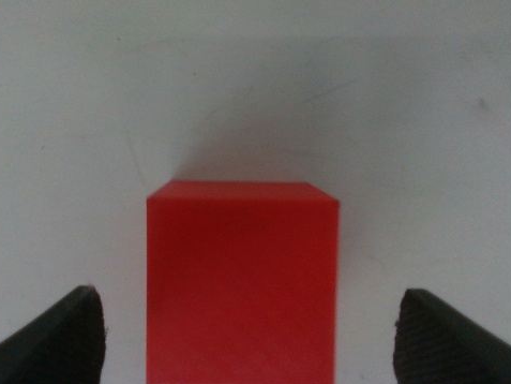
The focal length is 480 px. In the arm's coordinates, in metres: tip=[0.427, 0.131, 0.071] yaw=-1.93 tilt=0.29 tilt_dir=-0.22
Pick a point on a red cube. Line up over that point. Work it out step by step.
Red cube: pixel (242, 236)
Going straight down, the gripper lands at: (251, 304)
Offset right in the image ≈ -0.003 m
Offset up in the image ≈ 0.019 m
Image right, in the arm's axes = (cos(yaw), sin(yaw)) = (cos(-1.93), sin(-1.93)) = (-0.352, -0.936)
Image up, in the arm's axes = (-sin(yaw), cos(yaw)) = (0.936, -0.352)
Move = offset right × image right + offset up × image up = -0.003 × (-0.352, -0.936) + 0.019 × (0.936, -0.352) = (0.019, -0.004) m
Goal = tip + move = (0.427, 0.131) + (0.019, -0.004) = (0.446, 0.127) m
Length of the move = √(0.019² + (-0.004)²) = 0.019 m
Already lined up (within 0.02 m)? 0.019 < 0.02, so yes
